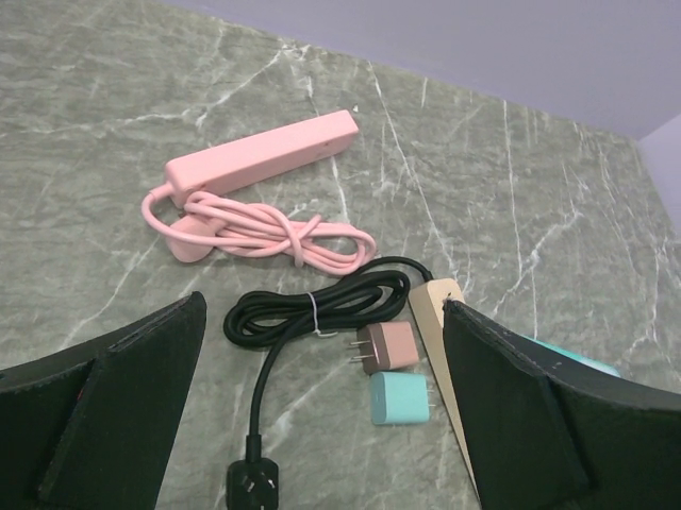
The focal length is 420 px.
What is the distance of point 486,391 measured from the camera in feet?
0.341

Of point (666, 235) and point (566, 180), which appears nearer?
point (566, 180)

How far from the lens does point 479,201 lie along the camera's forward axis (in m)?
0.529

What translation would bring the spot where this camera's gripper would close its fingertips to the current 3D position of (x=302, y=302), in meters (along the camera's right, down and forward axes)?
(-0.024, 0.019, 0.196)

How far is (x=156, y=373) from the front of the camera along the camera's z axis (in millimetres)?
111

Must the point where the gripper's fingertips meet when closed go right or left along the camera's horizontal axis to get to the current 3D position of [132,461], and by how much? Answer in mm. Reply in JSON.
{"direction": "left", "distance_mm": 44}

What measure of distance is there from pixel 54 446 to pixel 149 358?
3.5cm

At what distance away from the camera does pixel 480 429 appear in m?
0.109

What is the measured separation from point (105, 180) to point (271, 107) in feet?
0.621

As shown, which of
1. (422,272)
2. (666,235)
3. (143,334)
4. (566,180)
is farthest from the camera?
(666,235)

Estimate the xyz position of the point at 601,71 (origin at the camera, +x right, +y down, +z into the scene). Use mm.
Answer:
(401, -285, 629)

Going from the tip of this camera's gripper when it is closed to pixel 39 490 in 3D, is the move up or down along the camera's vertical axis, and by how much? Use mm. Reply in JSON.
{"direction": "down", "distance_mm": 23}

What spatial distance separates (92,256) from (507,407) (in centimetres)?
32.6

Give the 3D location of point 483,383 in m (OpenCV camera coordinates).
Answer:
(0.037, 0.032, 0.107)

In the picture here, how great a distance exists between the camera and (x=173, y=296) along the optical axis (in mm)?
334

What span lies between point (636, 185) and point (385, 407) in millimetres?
660

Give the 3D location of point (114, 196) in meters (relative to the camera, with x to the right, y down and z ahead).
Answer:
(-0.188, -0.052, 0.347)

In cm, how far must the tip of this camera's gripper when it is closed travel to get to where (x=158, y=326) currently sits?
5.7

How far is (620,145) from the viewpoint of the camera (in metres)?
0.752

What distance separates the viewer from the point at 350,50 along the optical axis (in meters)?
0.541

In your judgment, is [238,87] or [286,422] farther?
[238,87]

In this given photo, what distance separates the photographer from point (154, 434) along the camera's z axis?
0.110m

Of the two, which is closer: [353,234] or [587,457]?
[587,457]

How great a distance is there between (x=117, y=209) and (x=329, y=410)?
0.243 meters

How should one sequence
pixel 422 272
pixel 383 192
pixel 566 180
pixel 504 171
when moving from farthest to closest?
1. pixel 566 180
2. pixel 504 171
3. pixel 383 192
4. pixel 422 272

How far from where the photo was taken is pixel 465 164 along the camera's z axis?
1.801 ft

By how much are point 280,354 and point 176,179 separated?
0.166 m
